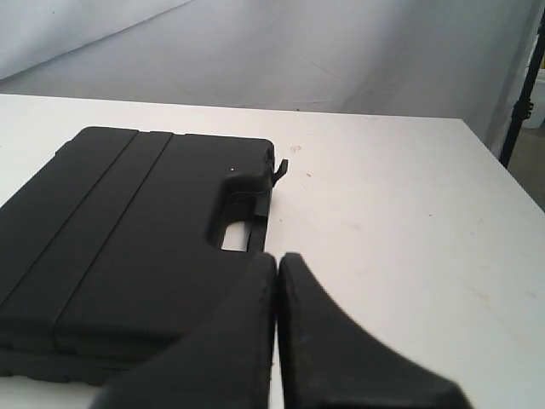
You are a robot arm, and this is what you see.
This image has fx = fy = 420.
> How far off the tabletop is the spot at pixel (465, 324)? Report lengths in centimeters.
It's 0.0 centimeters up.
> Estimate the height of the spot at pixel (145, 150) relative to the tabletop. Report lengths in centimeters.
Its height is 5.8 centimeters.
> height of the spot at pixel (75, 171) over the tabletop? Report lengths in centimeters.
It's 5.8 centimeters up.
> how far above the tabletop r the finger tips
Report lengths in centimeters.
The tips are 17.8 centimeters up.
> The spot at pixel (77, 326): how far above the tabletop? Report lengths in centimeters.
It's 5.9 centimeters up.
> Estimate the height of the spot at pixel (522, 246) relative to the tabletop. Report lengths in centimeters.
It's 0.0 centimeters up.
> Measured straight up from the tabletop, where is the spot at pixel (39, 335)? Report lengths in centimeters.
Its height is 5.4 centimeters.
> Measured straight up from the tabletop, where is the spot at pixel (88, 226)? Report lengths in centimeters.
Its height is 5.9 centimeters.
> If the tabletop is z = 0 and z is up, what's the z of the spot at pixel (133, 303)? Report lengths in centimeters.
Its height is 6.0 centimeters.
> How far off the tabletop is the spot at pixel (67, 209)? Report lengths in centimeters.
It's 5.8 centimeters up.
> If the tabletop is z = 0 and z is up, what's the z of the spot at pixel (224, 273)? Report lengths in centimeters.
It's 6.0 centimeters up.
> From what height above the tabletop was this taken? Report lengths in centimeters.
The camera is at 27.2 centimeters.
